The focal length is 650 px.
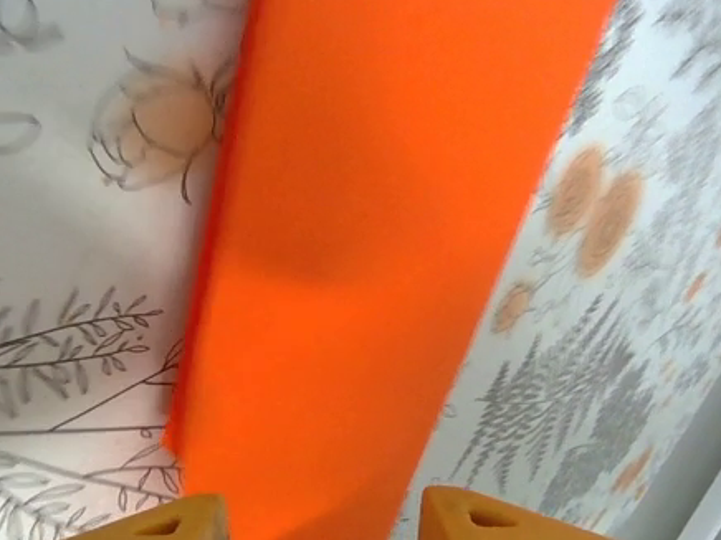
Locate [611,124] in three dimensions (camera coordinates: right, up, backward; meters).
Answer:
(0.073, 0.043, -0.198)

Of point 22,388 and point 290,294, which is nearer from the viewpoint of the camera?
point 22,388

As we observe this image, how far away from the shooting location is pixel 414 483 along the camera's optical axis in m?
0.21

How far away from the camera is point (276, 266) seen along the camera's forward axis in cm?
11.1

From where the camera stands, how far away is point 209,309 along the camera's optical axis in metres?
0.11

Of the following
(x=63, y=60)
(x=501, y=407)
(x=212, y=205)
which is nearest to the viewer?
(x=63, y=60)

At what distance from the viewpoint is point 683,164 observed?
0.864ft

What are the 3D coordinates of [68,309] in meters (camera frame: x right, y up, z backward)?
(-0.042, -0.006, -0.091)

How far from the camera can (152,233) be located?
0.10 m

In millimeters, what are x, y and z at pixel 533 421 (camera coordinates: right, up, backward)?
(71, -63, -275)

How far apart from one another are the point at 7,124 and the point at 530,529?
0.08m

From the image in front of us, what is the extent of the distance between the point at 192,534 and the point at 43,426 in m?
0.04

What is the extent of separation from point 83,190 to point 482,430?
18.3 centimetres

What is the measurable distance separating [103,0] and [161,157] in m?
0.02

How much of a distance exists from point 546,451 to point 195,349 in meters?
0.24

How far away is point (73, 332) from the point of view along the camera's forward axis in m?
0.09

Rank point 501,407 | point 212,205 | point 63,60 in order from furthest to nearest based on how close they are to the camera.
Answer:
point 501,407
point 212,205
point 63,60

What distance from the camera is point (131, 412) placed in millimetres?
108

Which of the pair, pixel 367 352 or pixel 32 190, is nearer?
pixel 32 190

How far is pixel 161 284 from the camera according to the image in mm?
101

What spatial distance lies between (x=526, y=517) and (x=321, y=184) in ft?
0.19

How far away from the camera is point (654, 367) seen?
1.294ft

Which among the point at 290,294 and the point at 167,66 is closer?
the point at 167,66
